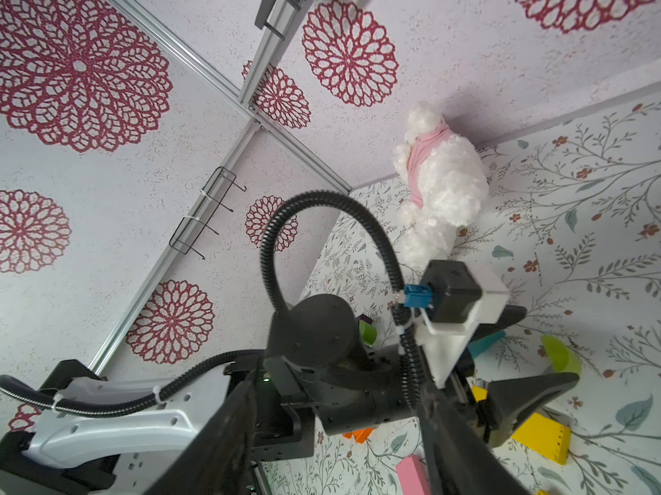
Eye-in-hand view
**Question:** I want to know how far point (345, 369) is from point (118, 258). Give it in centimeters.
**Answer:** 75.3

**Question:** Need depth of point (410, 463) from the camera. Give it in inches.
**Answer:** 13.3

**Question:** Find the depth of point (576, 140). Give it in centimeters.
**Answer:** 38.0

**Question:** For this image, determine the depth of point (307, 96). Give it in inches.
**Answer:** 27.7

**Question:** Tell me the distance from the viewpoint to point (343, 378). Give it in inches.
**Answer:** 7.5

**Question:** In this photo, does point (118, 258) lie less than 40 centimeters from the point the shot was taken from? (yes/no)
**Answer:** no

